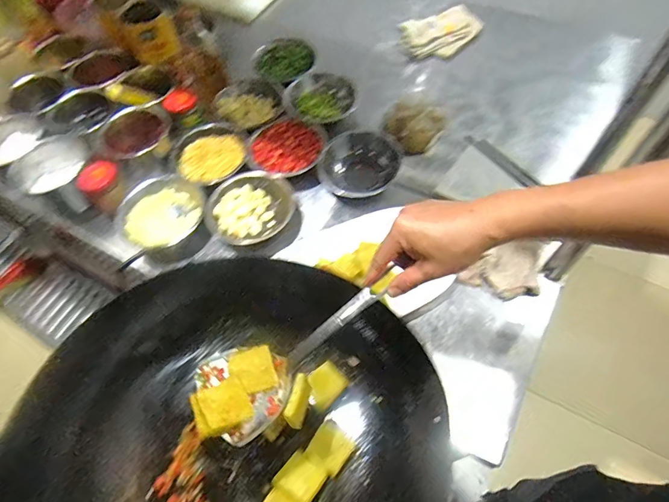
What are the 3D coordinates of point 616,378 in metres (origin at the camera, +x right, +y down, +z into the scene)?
(0.914, 0.414, 1.348)

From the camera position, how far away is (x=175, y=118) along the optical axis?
2.942 feet

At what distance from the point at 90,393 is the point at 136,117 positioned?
58.8 cm

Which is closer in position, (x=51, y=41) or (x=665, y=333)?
(x=51, y=41)

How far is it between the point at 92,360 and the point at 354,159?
22.62 inches

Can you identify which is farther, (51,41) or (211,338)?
(51,41)

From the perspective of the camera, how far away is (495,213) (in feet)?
1.264

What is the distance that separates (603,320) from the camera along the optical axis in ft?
4.553

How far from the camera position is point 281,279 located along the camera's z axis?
1.905 feet

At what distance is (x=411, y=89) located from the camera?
104.8cm

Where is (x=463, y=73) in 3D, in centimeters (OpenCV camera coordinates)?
(32.0, -43.8, 102.8)

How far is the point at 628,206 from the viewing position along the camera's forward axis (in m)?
0.340

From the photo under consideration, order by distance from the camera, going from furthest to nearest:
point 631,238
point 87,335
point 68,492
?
point 87,335, point 68,492, point 631,238

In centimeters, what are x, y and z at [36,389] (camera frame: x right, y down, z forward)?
(-32.1, 14.9, 44.8)

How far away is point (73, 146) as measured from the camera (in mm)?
855

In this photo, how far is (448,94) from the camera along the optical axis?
1.025 metres

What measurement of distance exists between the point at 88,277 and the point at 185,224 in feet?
3.569

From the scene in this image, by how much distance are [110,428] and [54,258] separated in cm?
146.5

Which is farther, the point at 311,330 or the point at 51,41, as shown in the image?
the point at 51,41

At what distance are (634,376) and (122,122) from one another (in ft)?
5.329

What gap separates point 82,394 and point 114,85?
681mm

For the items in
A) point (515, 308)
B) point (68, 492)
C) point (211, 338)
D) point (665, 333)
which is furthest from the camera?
point (665, 333)

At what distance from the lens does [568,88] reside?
0.991 meters
